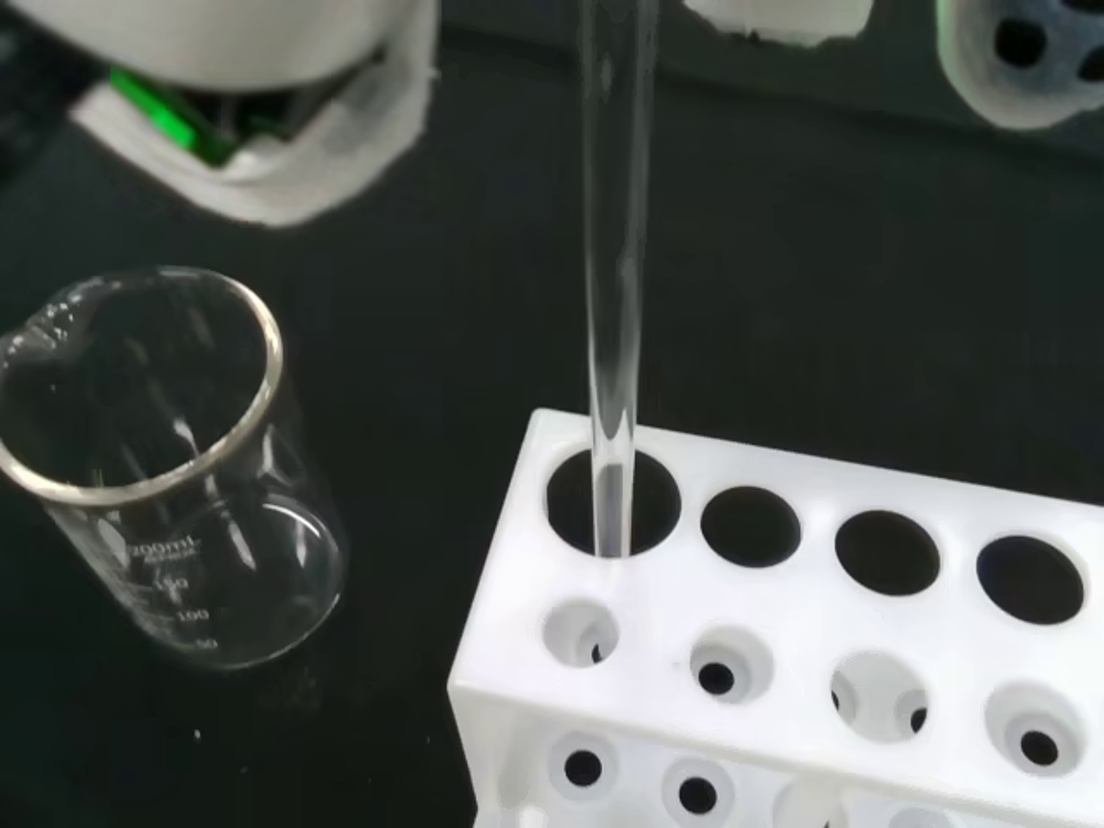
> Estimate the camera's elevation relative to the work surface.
287 mm
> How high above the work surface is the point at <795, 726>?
88 mm
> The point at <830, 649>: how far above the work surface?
87 mm
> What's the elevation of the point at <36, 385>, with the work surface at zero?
85 mm
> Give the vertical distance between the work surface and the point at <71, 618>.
0 mm
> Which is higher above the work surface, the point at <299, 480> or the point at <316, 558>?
the point at <299, 480>
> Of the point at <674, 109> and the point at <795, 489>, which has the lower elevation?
the point at <674, 109>
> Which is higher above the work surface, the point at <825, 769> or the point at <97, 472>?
the point at <825, 769>
